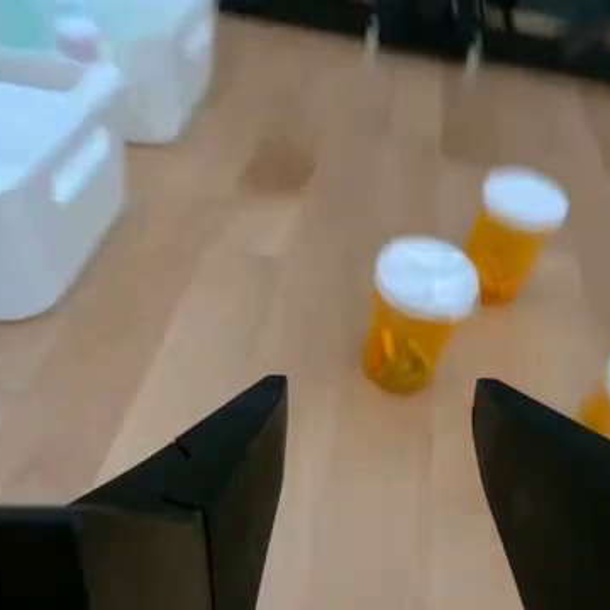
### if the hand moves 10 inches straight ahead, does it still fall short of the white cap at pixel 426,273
no

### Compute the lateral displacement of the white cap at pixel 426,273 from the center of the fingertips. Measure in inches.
It's 1.2 inches right.

